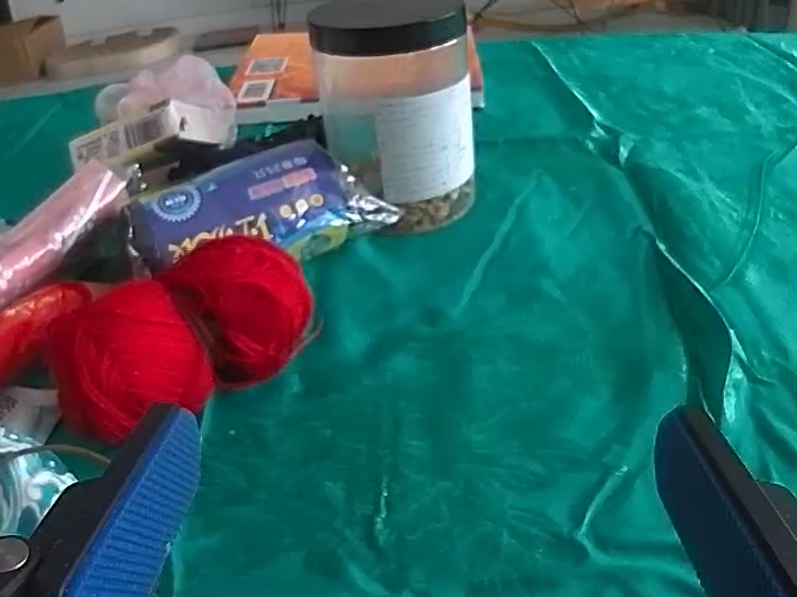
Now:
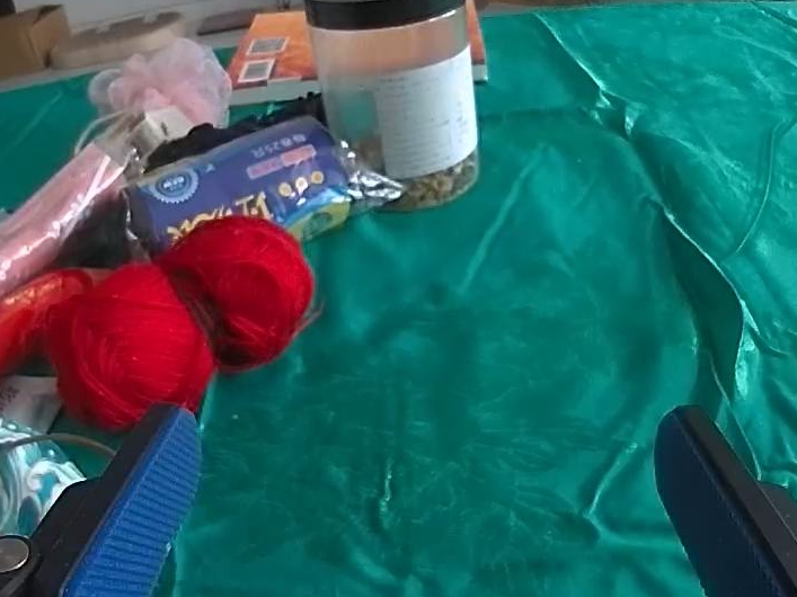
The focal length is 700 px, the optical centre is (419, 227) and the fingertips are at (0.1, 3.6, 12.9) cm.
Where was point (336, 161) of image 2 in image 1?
[336, 184]
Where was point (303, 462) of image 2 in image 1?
[299, 478]
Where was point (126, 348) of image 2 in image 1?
[128, 362]
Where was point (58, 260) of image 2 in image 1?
[58, 272]
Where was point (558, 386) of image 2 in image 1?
[550, 409]
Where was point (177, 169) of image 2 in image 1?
[179, 187]
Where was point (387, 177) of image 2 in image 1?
[385, 201]
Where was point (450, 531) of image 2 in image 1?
[443, 547]
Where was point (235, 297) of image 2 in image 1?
[235, 315]
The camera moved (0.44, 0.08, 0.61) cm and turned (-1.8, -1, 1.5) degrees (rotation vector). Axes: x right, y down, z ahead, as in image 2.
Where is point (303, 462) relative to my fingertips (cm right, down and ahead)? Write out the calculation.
Match in image 1: (299, 478)
Lens distortion: small
With the camera's turn undone = (299, 478) rotated by (1.8, 1, -1.5) degrees = (319, 456)
Parallax in x = 319 - 303 = 16 px
Pixels from centre = 319 - 419 = -100 px
Depth = (focal length * move right - pixels from centre * move ahead) / parallax = (700 * 0.44 - (-100) * 0.61) / 16 = (308 - (-61)) / 16 = 369 / 16 = 23.1 cm
Right of the camera ≈ -4.0 cm
Down from the camera ≈ 8.2 cm
Offset = (right, down, depth) - fingertips = (-4.0, 8.2, 23.1) - (0.1, 3.6, 12.9) = (-4.1, 4.6, 10.2) cm
Between the fingers? no
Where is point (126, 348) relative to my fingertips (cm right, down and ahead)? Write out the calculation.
Match in image 1: (128, 362)
Lens distortion: noticeable, but triangulation still works here
With the camera's turn undone = (128, 362) rotated by (1.8, 1, -1.5) degrees = (147, 346)
Parallax in x = 147 - 126 = 21 px
Pixels from centre = 147 - 419 = -272 px
Depth = (focal length * move right - pixels from centre * move ahead) / parallax = (700 * 0.44 - (-272) * 0.61) / 21 = (308 - (-165.92)) / 21 = 473.92 / 21 = 22.6 cm
Right of the camera ≈ -10.2 cm
Down from the camera ≈ 4.2 cm
Offset = (right, down, depth) - fingertips = (-10.2, 4.2, 22.6) - (0.1, 3.6, 12.9) = (-10.3, 0.6, 9.7) cm
Between the fingers? no
